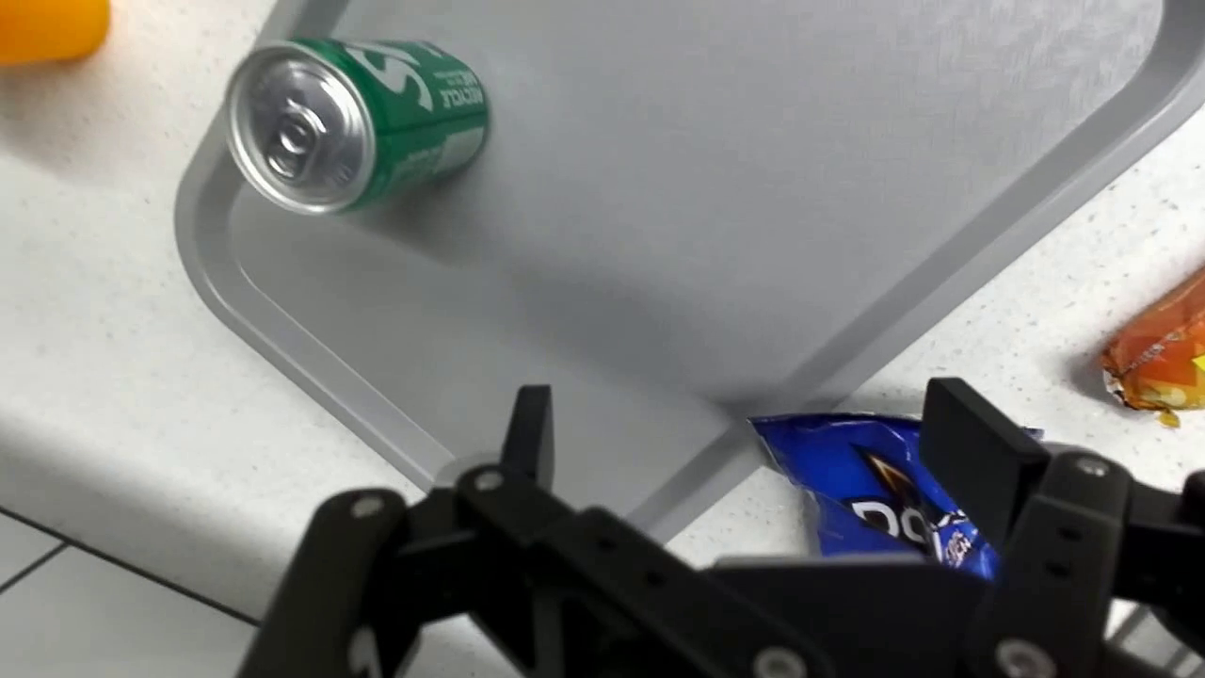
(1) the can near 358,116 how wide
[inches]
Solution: 2.2
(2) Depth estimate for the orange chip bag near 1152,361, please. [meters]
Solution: 0.287
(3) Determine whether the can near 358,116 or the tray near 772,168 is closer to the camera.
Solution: can
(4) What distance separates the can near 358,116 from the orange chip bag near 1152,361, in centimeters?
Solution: 32.3
